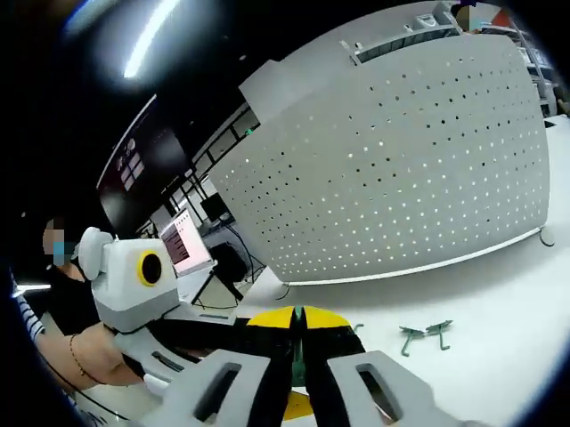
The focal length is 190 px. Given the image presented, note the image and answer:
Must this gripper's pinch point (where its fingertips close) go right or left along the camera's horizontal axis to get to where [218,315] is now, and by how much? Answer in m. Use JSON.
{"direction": "left", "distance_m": 0.079}

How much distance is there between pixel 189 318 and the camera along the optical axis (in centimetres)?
12.0

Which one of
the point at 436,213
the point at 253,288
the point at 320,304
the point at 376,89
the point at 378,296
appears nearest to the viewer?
the point at 376,89

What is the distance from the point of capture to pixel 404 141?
21.6 centimetres

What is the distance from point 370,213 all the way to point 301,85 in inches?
108.54

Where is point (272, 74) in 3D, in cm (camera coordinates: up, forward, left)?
(222.8, 226.9, 37.5)

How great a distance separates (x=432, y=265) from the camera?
288 mm

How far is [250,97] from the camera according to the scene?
2.532m

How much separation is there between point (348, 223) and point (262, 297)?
13.99 inches

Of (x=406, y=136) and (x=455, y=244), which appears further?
(x=455, y=244)

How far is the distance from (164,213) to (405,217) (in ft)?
16.948

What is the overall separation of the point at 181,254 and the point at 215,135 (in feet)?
13.478

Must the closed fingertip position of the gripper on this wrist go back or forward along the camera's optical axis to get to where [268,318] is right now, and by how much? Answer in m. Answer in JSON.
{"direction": "back", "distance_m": 0.044}

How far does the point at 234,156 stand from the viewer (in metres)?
0.356

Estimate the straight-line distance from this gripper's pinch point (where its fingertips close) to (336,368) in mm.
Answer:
81

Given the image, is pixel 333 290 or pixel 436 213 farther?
pixel 333 290

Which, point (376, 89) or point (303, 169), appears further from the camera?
point (303, 169)

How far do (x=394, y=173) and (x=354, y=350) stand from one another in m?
0.255

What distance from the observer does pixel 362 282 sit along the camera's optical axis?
377mm

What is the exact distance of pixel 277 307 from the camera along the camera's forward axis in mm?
449

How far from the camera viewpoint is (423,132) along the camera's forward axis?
0.196 metres

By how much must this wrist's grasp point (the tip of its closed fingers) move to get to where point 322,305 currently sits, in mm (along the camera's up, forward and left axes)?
(-136, 250, -47)

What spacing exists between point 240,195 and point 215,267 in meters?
0.363

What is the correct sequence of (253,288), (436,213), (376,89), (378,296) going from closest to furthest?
(376,89) → (436,213) → (378,296) → (253,288)

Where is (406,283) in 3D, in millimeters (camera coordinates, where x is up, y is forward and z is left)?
(-127, 305, -214)

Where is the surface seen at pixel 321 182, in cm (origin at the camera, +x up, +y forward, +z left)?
(5.9, 31.0, -4.1)

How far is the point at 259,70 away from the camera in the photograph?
2281 mm
